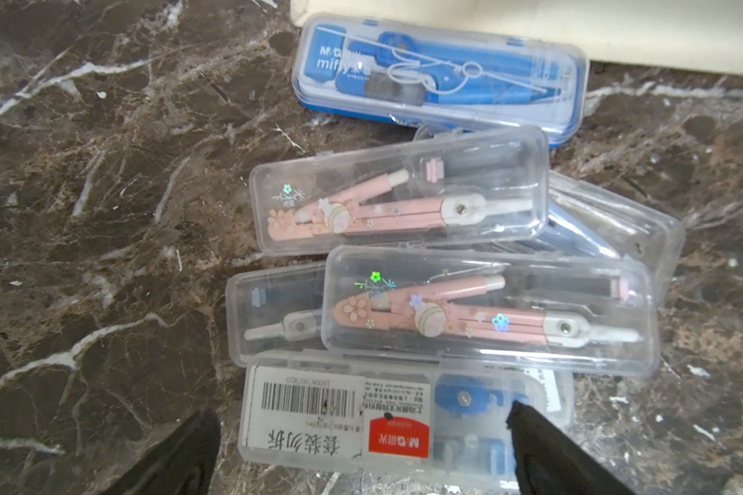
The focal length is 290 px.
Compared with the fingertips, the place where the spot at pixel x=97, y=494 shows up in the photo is lower.
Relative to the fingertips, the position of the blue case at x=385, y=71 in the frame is higher.
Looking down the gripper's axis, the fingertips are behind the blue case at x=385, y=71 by 0.13 m.
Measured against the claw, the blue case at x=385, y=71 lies right.
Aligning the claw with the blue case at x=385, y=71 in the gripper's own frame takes 0.01 m right and 0.10 m up.
